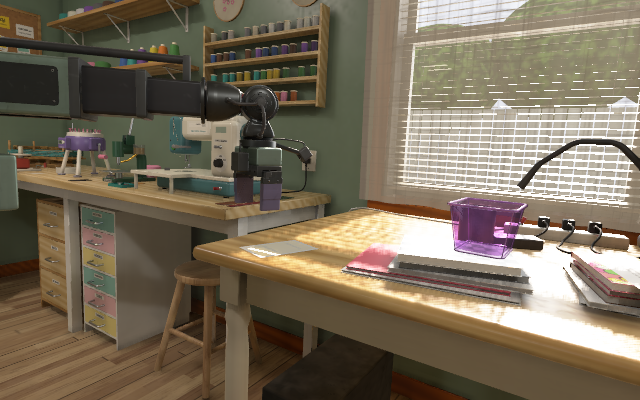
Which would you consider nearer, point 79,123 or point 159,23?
point 159,23

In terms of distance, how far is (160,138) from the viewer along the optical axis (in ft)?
7.497

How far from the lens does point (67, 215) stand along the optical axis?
6.074 feet

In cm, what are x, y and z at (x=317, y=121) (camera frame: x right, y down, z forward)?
(-1.1, -34.3, 168.0)

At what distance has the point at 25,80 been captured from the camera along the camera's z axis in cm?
59.0

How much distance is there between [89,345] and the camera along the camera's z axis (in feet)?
5.971

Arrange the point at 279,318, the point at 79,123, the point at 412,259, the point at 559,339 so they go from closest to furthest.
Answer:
the point at 559,339 → the point at 412,259 → the point at 279,318 → the point at 79,123

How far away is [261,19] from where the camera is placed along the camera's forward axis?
1.801 m

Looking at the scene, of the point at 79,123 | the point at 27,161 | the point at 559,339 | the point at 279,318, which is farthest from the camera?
the point at 79,123

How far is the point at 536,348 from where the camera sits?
46.1 centimetres

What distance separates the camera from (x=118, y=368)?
5.405 feet

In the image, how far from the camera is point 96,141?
1.920m

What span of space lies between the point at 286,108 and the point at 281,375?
1.175m

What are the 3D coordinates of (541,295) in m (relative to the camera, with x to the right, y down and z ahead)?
(0.346, 0.149, 0.601)

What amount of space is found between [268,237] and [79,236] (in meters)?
1.469

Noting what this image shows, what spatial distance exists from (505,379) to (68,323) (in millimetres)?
2101

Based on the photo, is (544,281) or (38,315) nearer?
(544,281)

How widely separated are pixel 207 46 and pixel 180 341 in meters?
1.481

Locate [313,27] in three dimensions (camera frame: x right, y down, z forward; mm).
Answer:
(-27, -711, 1583)

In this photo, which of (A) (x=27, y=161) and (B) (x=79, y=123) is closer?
(A) (x=27, y=161)

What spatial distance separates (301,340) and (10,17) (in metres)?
2.782

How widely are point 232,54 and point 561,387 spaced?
5.975 ft

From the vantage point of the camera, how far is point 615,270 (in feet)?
1.931
